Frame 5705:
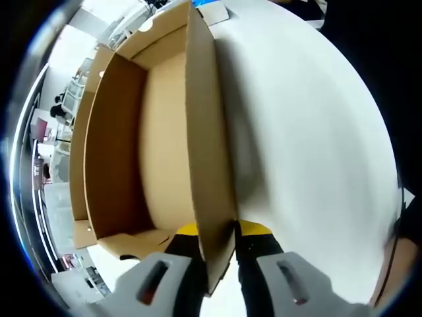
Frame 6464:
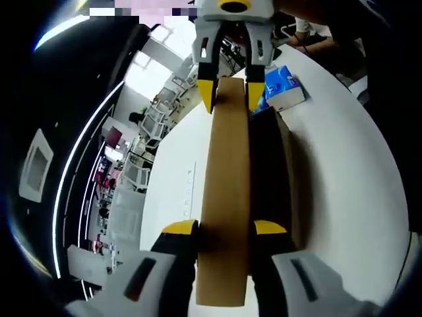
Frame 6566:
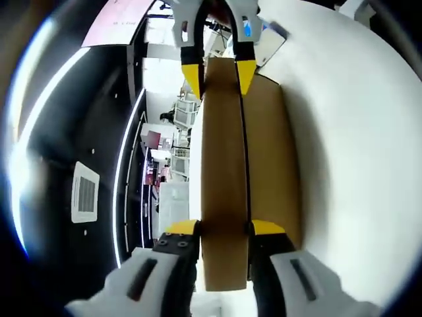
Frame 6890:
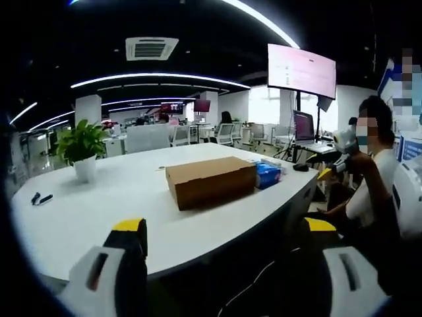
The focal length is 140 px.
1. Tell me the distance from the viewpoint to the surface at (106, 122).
156.9in.
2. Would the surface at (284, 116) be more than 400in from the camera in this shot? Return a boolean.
False
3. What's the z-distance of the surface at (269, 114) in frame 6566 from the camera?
Approximately 7.1in.
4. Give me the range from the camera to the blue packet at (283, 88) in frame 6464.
Approximately 11.4in.
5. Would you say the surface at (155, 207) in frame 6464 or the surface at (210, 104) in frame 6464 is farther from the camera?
It's the surface at (155, 207) in frame 6464.
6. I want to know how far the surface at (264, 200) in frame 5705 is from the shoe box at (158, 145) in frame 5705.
I'd say 5.8in.
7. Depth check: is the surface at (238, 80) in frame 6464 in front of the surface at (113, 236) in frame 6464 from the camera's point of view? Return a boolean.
True
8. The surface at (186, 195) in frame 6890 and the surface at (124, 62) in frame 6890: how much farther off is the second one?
Roughly 69.4in farther from the camera.
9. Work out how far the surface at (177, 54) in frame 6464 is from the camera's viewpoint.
130.5in, roughly.
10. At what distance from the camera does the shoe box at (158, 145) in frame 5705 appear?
6.9in.
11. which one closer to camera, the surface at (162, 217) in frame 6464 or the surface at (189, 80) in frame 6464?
The surface at (162, 217) in frame 6464 is closer.
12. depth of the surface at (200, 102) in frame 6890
147.6in from the camera.
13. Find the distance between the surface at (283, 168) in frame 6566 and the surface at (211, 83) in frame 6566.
Just about 5.5in.
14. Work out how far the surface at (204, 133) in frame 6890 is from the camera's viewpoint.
Estimated at 162.5in.
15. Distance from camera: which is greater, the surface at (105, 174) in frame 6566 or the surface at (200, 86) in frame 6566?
It's the surface at (105, 174) in frame 6566.
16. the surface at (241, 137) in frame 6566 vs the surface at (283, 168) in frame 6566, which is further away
I'd go with the surface at (283, 168) in frame 6566.
